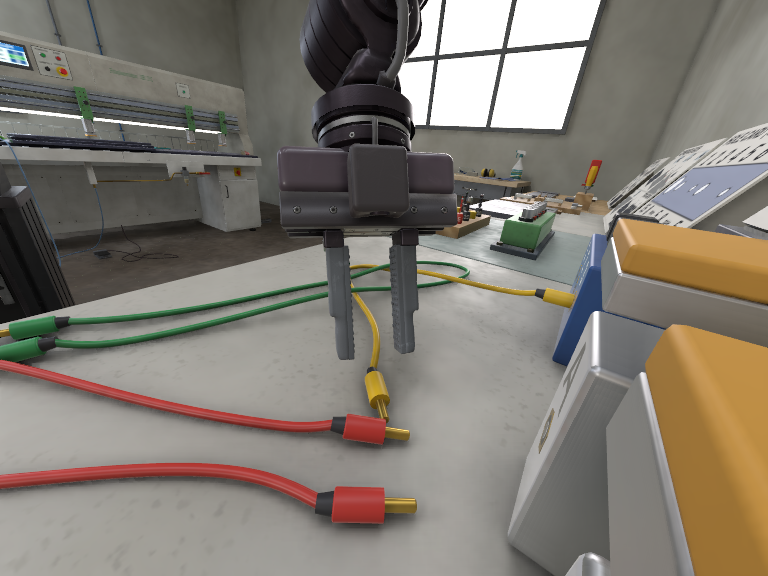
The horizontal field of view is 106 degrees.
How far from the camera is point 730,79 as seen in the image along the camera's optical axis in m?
1.154

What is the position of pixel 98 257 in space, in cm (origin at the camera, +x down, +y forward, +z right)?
(-26.2, 247.1, -244.8)

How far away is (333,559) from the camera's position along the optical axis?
0.409 ft

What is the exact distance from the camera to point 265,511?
13.9 cm

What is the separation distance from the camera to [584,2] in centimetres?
233.5

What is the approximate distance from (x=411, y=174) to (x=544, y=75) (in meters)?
3.380

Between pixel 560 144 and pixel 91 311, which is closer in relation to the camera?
pixel 91 311

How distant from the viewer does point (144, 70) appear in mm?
2581

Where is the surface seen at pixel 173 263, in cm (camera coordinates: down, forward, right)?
(-21.4, 252.2, -184.3)

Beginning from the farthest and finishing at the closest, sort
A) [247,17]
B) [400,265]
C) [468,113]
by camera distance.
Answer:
[247,17] → [468,113] → [400,265]

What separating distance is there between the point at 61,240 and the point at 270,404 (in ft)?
13.241

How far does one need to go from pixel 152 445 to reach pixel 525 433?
0.228 metres

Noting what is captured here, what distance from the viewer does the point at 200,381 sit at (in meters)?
0.209

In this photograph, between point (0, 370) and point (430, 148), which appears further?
point (430, 148)

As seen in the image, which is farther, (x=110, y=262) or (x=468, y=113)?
(x=468, y=113)

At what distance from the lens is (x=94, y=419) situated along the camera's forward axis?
175 millimetres

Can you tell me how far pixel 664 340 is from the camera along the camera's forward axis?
0.035 metres

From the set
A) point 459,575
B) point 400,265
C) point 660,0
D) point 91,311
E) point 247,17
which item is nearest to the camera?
point 459,575

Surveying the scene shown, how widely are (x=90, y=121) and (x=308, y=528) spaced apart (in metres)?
3.631

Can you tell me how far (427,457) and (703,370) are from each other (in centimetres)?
17.2

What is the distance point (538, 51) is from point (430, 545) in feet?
11.790

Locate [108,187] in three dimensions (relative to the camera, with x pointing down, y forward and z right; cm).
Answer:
(-96.8, 277.5, -265.3)

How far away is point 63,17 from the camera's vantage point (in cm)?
319.8
